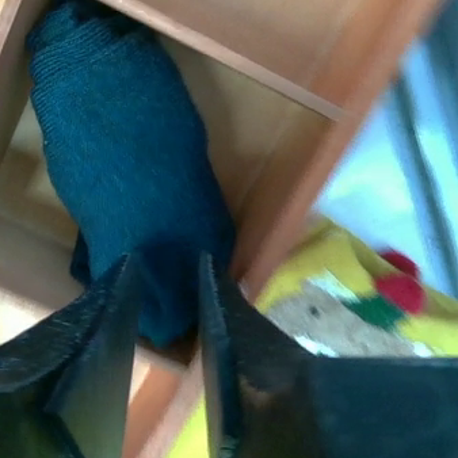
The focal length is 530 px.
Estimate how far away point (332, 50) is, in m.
0.168
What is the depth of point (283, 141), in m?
0.174
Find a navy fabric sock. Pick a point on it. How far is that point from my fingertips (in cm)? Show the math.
Where the fingertips would meet: pixel (168, 269), depth ~ 14.9 cm
Navy fabric sock: pixel (129, 168), depth ~ 14.4 cm
Forward = object depth - fingertip depth = 14.4 - 14.9 = -0.5 cm
Right of the fingertips ~ -1.0 cm
Down from the fingertips ~ -2.8 cm
Total distance = sqrt(forward**2 + right**2 + down**2) = sqrt((-0.5)**2 + (-1.0)**2 + (-2.8)**2) = 3.0 cm
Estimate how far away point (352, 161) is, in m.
0.181
